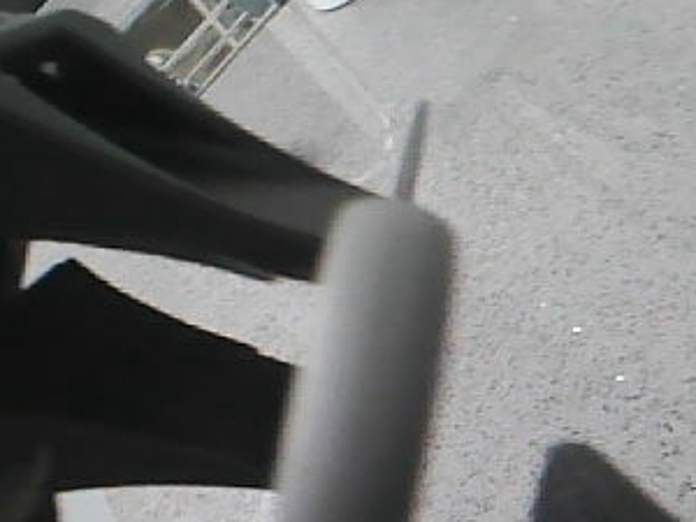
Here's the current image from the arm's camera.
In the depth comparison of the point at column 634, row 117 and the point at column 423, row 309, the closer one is the point at column 423, row 309.
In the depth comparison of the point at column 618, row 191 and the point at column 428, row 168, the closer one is the point at column 618, row 191.
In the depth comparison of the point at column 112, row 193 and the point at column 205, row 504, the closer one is the point at column 112, row 193.
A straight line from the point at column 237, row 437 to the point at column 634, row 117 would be 510 mm long.
